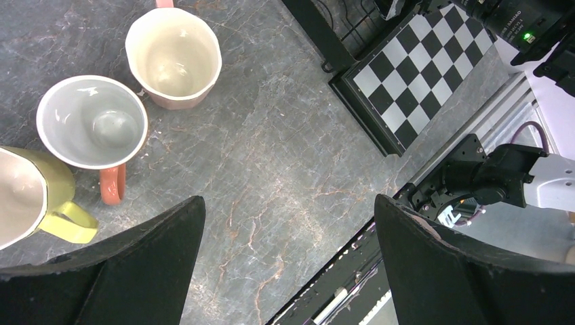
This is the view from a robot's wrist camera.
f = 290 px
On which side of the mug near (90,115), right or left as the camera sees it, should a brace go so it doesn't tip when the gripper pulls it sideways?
right
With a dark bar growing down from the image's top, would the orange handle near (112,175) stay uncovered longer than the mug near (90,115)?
yes
